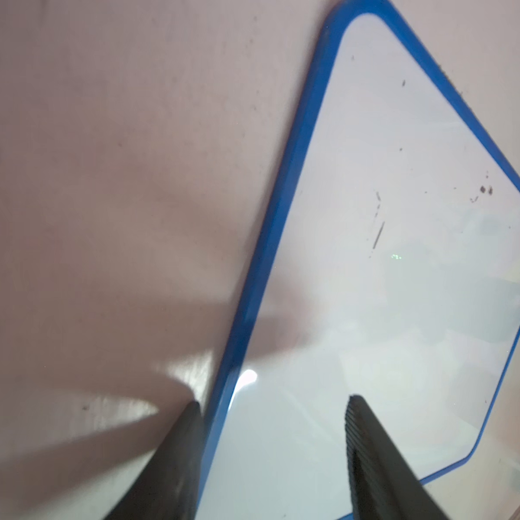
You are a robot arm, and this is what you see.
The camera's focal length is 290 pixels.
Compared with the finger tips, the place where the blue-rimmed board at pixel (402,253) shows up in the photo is higher.
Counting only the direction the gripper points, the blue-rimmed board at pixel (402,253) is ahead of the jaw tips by 0.063 metres.
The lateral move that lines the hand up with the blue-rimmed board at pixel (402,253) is 0.066 metres right.
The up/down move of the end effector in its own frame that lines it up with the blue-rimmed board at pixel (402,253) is 0.026 metres up.
